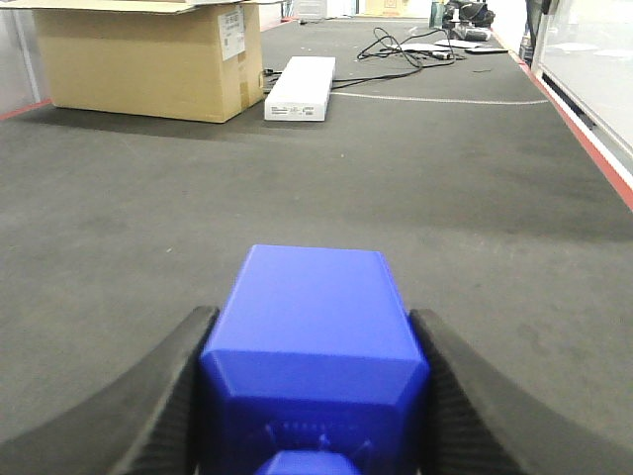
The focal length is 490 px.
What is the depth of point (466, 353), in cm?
10.1
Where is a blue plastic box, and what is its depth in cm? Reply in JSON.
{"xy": [315, 366], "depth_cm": 9.4}
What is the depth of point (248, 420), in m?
0.094
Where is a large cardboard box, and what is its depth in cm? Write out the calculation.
Pixel: (148, 63)
Opposite edges: (42, 61), (261, 61)
Size in pixels = 261 − 42 = 219 px
True size ≈ 51.3 cm
Depth = focal length × true size / size in pixels = 490 × 51.3 / 219 = 114.8 cm
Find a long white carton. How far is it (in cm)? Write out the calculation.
Pixel: (300, 87)
Opposite edges: (271, 89), (330, 89)
Size in pixels = 330 − 271 = 59 px
True size ≈ 14.7 cm
Depth = focal length × true size / size in pixels = 490 × 14.7 / 59 = 122.1 cm
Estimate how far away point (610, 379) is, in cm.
43.1
